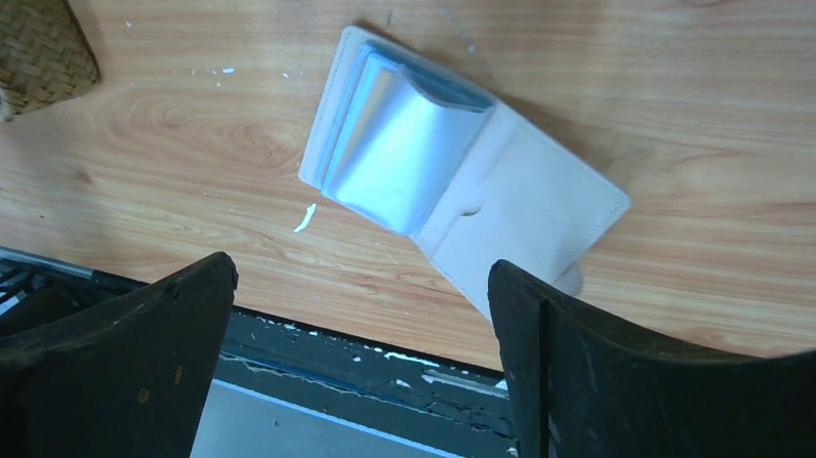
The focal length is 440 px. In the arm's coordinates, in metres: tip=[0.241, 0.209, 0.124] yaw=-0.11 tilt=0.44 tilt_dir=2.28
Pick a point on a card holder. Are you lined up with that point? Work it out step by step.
Card holder: pixel (424, 155)
Where the gripper would land: (424, 153)
Error right in the image ≈ 0.000 m
Error up in the image ≈ -0.002 m
Image right, in the arm's axes = (cos(yaw), sin(yaw)) = (cos(-0.11), sin(-0.11)) = (0.994, -0.110)
Image up, in the arm's axes = (-sin(yaw), cos(yaw)) = (0.110, 0.994)
Move = error right × image right + error up × image up = 0.000 × (0.994, -0.110) + (-0.002) × (0.110, 0.994) = (0.000, -0.002) m
Target = tip + move = (0.241, 0.209) + (0.000, -0.002) = (0.241, 0.207) m
Distance to move = √(0.000² + (-0.002)²) = 0.002 m
Lined up (within 0.02 m)? 0.002 < 0.02, so yes
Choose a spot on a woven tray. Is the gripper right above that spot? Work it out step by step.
Woven tray: pixel (21, 63)
Where the gripper would land: (424, 153)
Error right in the image ≈ -0.225 m
Error up in the image ≈ 0.035 m
Image right, in the arm's axes = (cos(yaw), sin(yaw)) = (cos(-0.11), sin(-0.11)) = (0.994, -0.110)
Image up, in the arm's axes = (-sin(yaw), cos(yaw)) = (0.110, 0.994)
Move = error right × image right + error up × image up = -0.225 × (0.994, -0.110) + 0.035 × (0.110, 0.994) = (-0.220, 0.060) m
Target = tip + move = (0.241, 0.209) + (-0.220, 0.060) = (0.021, 0.269) m
Distance to move = √((-0.220)² + 0.060²) = 0.228 m
Lined up (within 0.02 m)? 0.228 ≥ 0.02, so no
